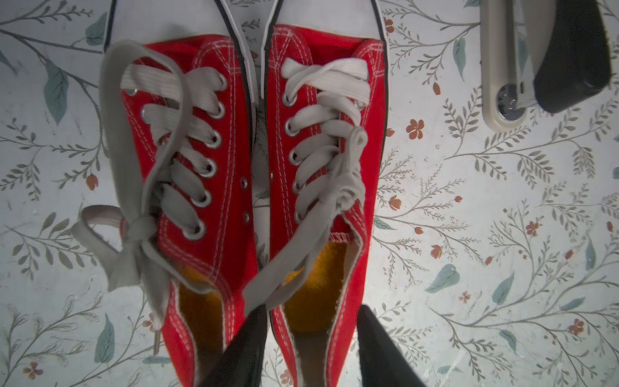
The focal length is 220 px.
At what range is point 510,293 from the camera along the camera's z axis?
0.199 meters

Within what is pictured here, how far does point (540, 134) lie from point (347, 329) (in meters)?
0.235

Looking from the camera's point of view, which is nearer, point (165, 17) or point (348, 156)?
point (348, 156)

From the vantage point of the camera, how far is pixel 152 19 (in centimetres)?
11.7

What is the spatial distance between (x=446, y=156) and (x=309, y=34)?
144 millimetres

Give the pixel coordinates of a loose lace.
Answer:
(289, 265)

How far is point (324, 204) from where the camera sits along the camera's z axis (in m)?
0.094

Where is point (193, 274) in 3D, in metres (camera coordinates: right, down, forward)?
(-0.054, 0.036, 0.102)

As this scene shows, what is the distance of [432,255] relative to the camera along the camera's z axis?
0.189 metres

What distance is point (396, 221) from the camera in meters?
0.183

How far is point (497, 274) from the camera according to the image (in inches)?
7.73

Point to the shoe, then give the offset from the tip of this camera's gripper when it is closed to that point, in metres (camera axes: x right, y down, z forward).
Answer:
[321,150], offset (0.007, -0.071, 0.017)

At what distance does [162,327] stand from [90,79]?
16.7 centimetres

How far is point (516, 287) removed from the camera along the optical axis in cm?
19.9

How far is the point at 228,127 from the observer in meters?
0.122

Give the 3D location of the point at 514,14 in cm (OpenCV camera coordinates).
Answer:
(16.1, -13.1, 16.9)

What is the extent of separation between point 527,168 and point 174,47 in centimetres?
28.7

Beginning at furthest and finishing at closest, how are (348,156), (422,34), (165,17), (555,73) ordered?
(422,34) → (555,73) → (165,17) → (348,156)

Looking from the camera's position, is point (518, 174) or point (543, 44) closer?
point (543, 44)
